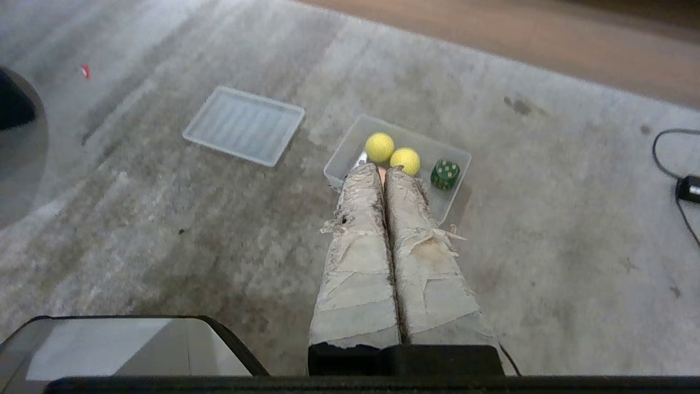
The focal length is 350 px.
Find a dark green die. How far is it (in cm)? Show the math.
Pixel: (444, 173)
Edge pixels: (440, 189), (449, 161)
Size in pixels = sqrt((449 - 440)^2 + (189 - 161)^2) = 29 px
Actual size ≈ 6.2 cm
Distance = focal length * actual size / size in pixels = 350 * 6.2 / 29 = 74.8 cm
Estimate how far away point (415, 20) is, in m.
1.056
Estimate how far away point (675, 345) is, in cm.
62.3
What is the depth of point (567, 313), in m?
0.651
